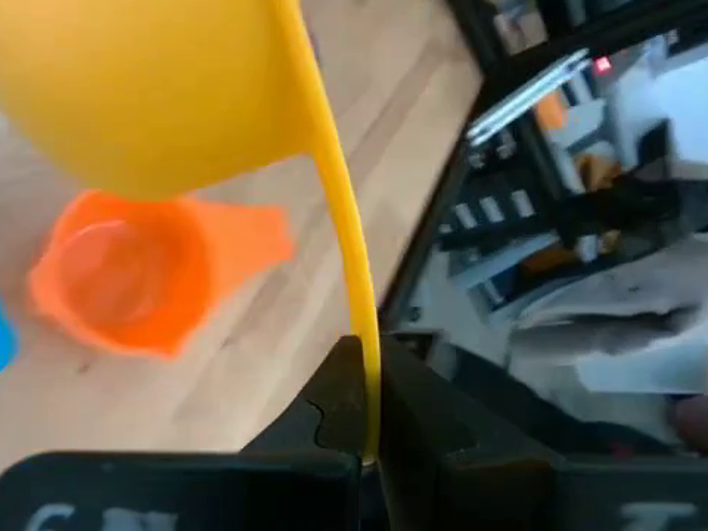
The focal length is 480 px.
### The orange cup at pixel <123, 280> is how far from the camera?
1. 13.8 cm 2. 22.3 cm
2. 22.3 cm

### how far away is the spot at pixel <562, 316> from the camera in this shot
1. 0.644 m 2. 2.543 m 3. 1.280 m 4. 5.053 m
3. 1.280 m

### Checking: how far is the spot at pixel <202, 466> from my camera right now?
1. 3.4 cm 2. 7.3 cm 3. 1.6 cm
1. 3.4 cm

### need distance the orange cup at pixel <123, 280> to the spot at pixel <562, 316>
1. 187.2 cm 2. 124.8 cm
2. 124.8 cm

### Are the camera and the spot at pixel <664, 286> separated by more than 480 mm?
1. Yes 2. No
1. Yes

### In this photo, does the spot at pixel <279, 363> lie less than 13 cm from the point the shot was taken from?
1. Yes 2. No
2. No

